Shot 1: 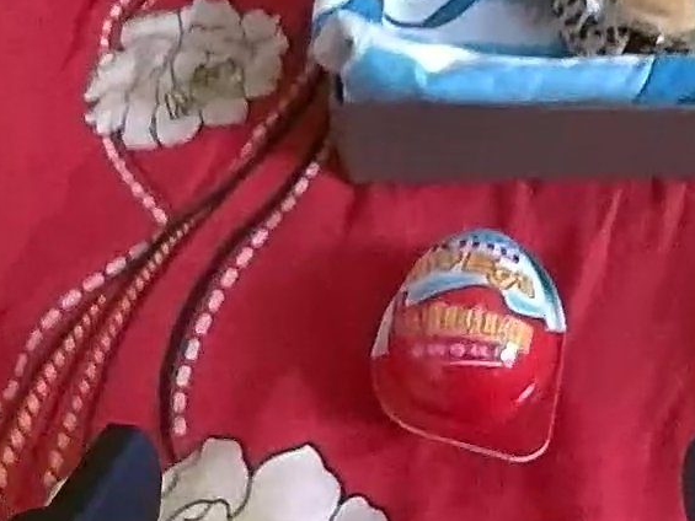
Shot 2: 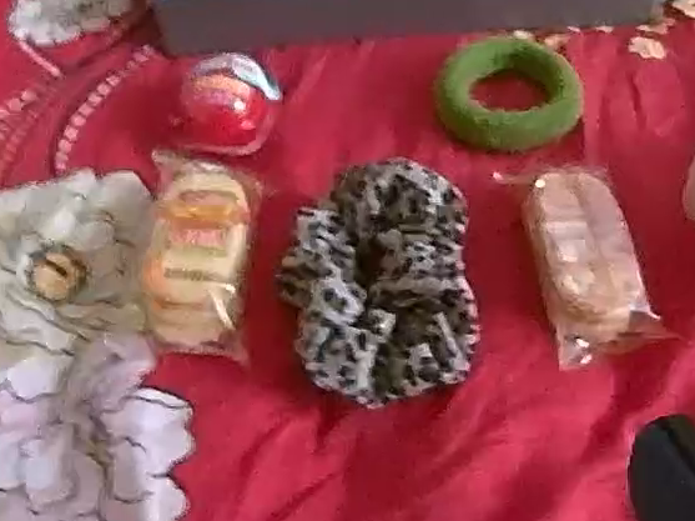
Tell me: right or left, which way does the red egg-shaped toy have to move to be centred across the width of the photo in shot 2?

right

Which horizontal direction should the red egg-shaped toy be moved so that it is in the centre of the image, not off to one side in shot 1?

left

